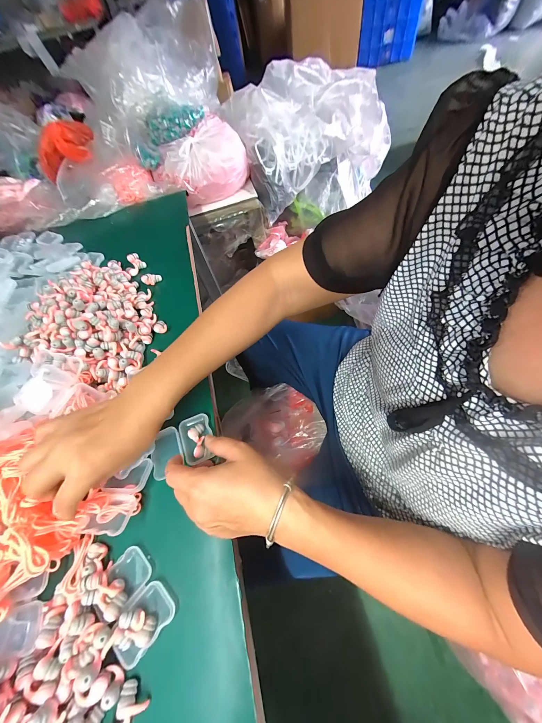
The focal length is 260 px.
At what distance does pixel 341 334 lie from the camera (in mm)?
509

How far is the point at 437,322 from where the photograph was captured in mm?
221

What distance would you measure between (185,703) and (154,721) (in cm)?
2.7

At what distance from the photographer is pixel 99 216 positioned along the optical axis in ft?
1.98

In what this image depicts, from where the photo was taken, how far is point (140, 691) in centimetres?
22.1

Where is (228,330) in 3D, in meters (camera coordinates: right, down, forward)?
(-0.047, -0.033, 0.280)

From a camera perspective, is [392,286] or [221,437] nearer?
[392,286]

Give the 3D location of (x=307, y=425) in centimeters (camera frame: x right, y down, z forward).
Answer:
(7.5, 13.2, 52.7)

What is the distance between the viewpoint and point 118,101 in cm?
62.2

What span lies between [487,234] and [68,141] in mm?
1022

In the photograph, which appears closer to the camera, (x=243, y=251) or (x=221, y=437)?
(x=221, y=437)

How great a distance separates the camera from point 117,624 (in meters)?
0.23

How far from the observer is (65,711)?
8.13 inches

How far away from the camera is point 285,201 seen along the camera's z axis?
723mm

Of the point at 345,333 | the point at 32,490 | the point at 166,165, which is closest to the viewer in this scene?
the point at 32,490

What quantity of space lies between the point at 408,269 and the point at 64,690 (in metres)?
0.46

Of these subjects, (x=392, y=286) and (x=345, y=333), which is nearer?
(x=392, y=286)

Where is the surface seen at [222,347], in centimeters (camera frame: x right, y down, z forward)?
(-5.3, -1.5, 28.1)

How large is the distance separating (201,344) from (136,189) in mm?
574

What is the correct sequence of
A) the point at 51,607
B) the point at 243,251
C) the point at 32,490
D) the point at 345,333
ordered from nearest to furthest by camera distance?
the point at 32,490 → the point at 51,607 → the point at 345,333 → the point at 243,251

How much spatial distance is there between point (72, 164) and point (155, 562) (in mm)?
931

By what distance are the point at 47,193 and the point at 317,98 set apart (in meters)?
0.76

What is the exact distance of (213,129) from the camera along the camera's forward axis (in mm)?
613
